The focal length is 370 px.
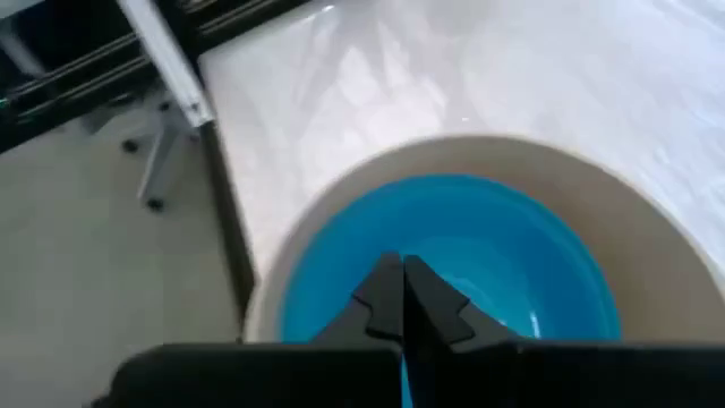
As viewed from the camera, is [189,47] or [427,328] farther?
[189,47]

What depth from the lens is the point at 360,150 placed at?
289 mm

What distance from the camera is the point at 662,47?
0.893 ft

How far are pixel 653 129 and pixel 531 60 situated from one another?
3.98 inches

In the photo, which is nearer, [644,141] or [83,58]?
[644,141]

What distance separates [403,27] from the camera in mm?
342

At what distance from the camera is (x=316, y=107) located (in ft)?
1.052

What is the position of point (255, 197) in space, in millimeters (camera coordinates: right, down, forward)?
(-85, -6, 288)

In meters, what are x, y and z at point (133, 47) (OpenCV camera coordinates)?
(-0.252, -0.172, 0.394)

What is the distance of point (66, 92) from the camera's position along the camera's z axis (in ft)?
1.299

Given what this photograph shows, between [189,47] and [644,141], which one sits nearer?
[644,141]

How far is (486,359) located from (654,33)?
1.144ft

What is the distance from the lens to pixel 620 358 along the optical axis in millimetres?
34

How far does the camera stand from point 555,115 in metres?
0.266

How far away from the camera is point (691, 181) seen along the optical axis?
0.737 ft

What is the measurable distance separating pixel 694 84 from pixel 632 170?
8.6cm

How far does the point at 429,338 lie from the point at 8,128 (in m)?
0.515
